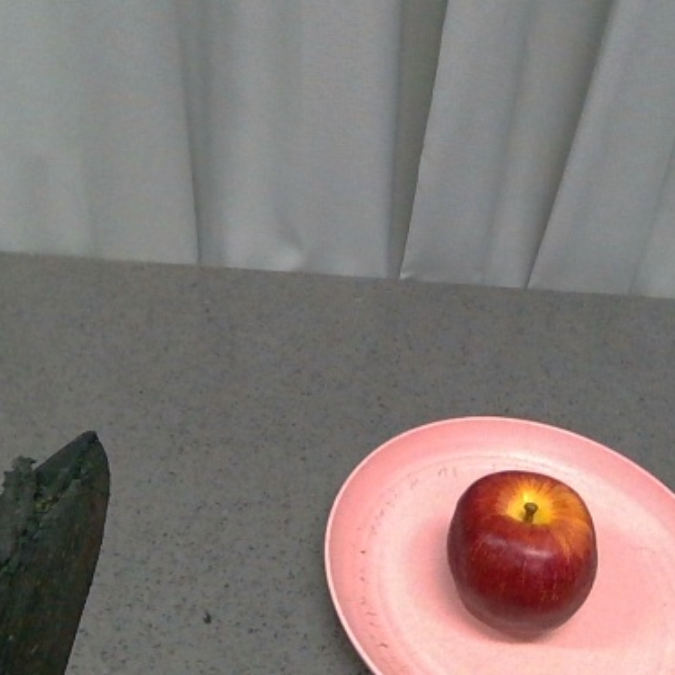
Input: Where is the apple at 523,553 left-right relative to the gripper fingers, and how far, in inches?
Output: Best guess: 3.3 in to the right.
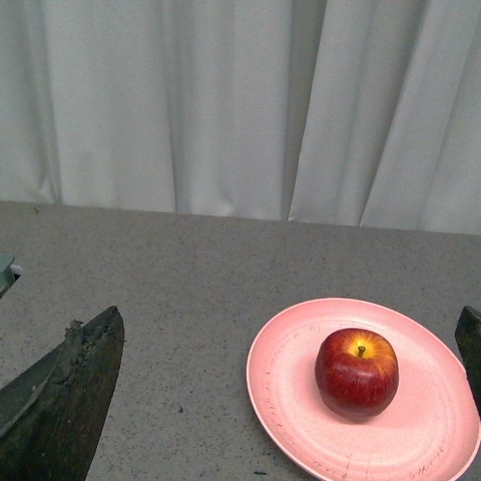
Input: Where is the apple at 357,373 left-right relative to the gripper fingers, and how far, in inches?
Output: Best guess: 3.4 in to the right.
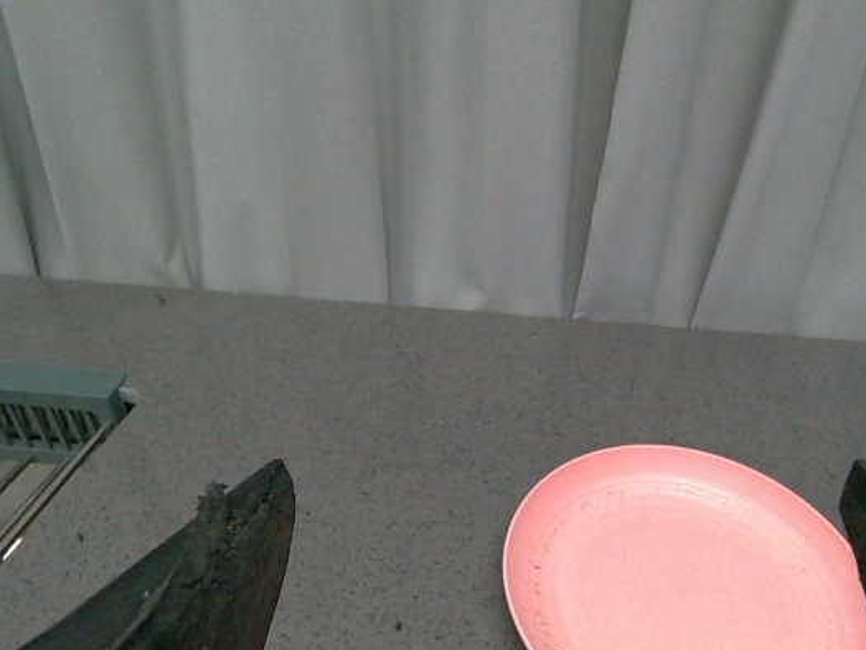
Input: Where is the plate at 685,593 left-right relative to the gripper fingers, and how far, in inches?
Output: Best guess: 4.2 in to the right.
